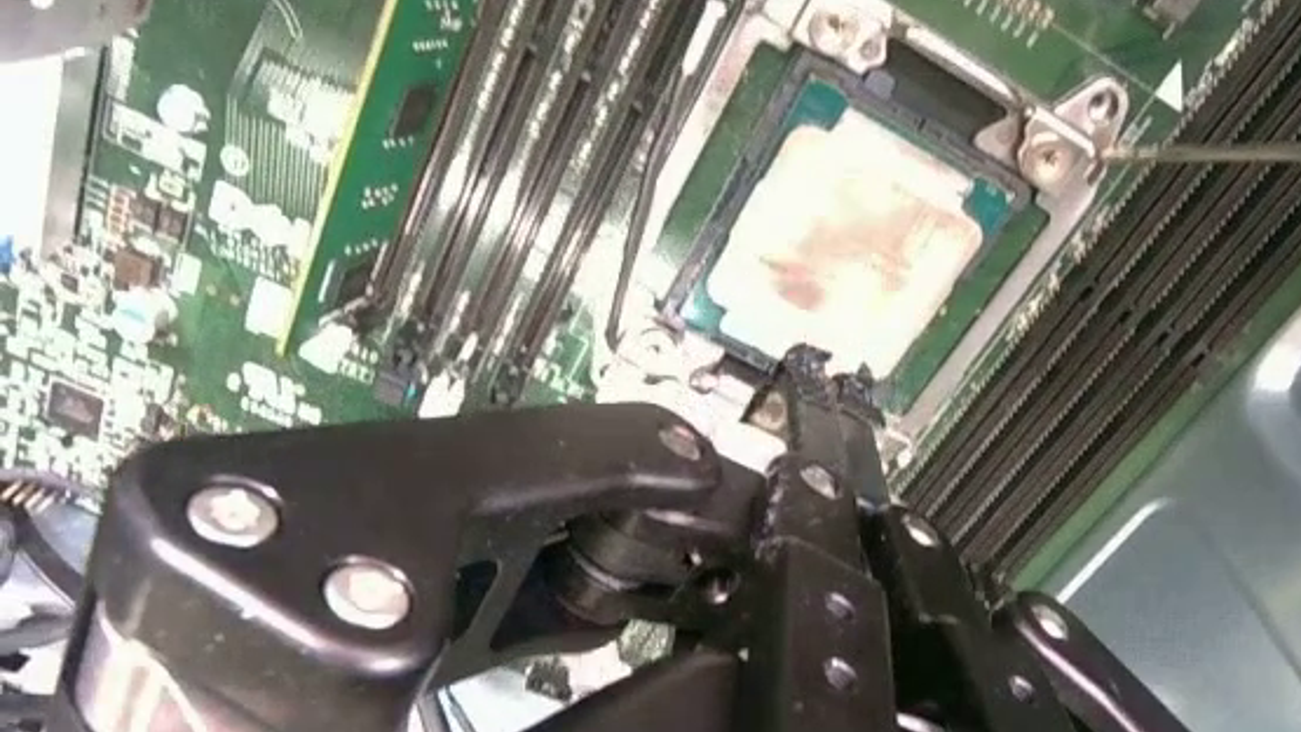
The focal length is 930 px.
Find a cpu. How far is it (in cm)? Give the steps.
Location: (845, 245)
Edge pixels: (778, 352), (913, 146)
Size in the image = sqrt((913 - 778)^2 + (352 - 146)^2) = 246 px
Actual size ≈ 4.7 cm
Depth = focal length * actual size / size in the image = 930 * 4.7 / 246 = 17.8 cm
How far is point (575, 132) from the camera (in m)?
0.171
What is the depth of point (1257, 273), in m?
0.187
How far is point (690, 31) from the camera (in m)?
0.162
